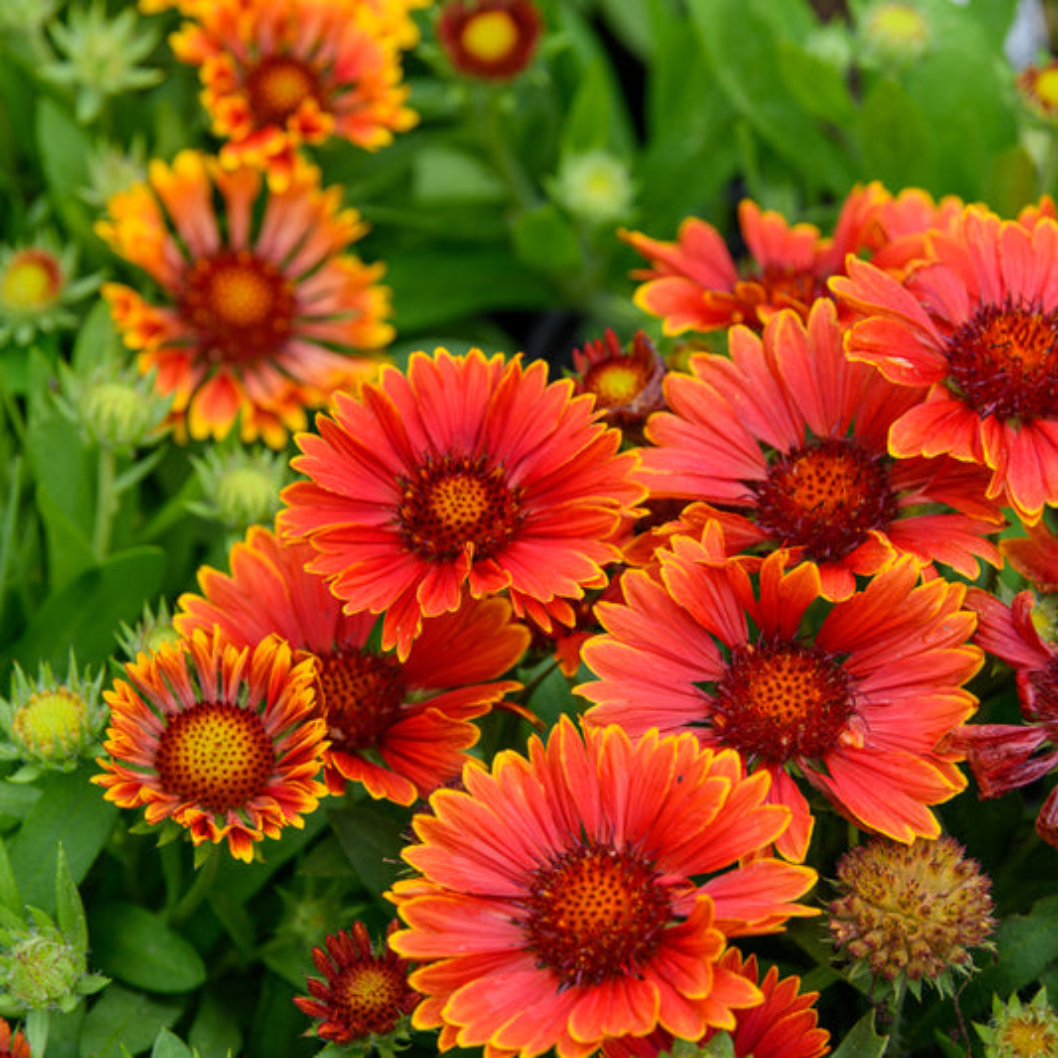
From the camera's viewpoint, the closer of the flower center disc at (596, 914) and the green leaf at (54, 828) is the flower center disc.
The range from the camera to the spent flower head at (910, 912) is 0.392 m.
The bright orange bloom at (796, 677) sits 0.418 m from the camera.
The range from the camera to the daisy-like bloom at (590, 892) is 0.391 m.
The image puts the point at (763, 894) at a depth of 0.384 m.
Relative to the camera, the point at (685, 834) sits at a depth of 0.391 m.
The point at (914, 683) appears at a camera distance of 0.413 m.
